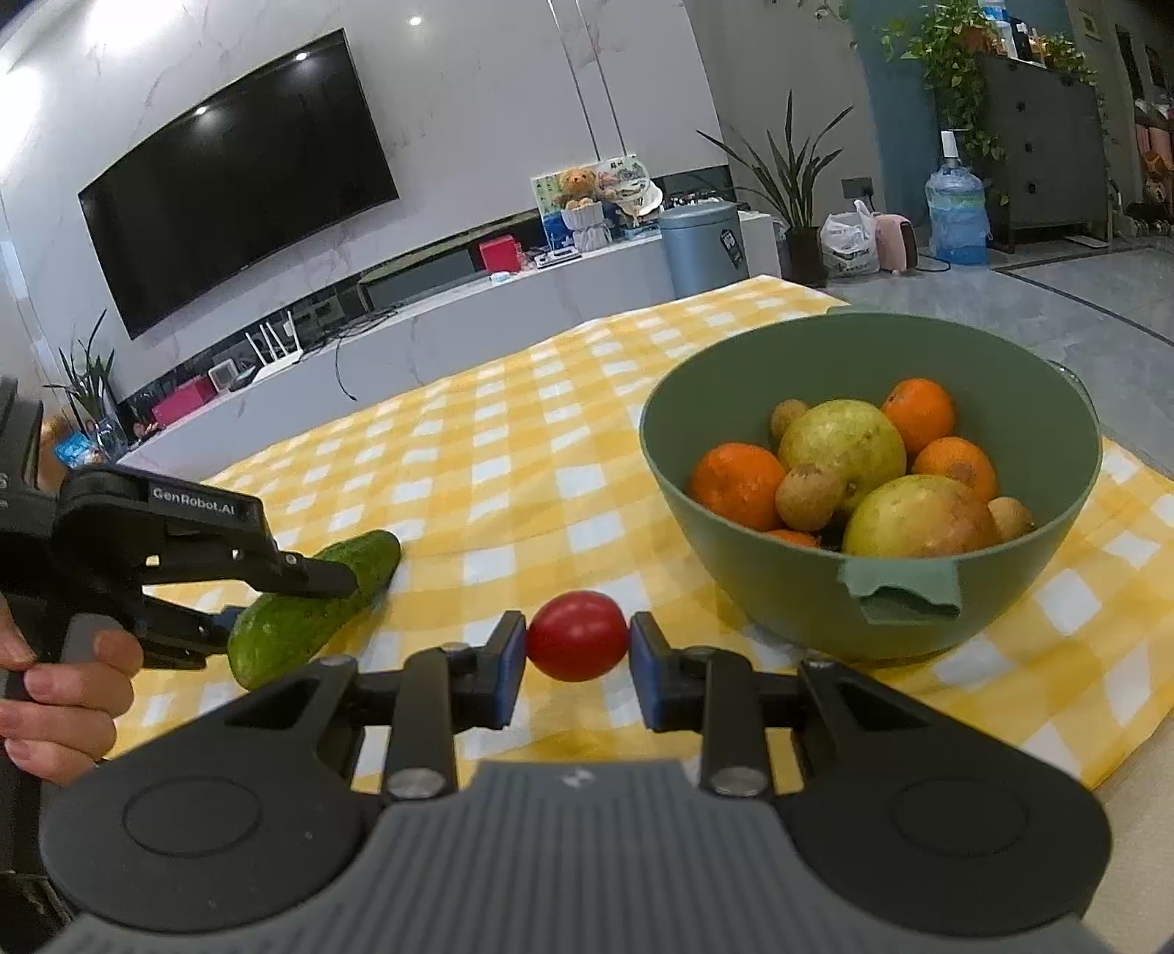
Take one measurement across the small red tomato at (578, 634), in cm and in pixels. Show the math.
Real size ≈ 2.4 cm
Endpoints: (578, 591), (578, 682)
Apparent size = 682 − 591 = 91 px
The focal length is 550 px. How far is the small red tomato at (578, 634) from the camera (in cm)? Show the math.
Depth = focal length × real size / apparent size = 550 × 2.4 / 91 = 14.5 cm
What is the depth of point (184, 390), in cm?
169.8
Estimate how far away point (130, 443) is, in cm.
175.0
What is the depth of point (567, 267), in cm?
163.4
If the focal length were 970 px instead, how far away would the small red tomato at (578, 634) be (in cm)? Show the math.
Depth = focal length × real size / apparent size = 970 × 2.4 / 91 = 25.6 cm
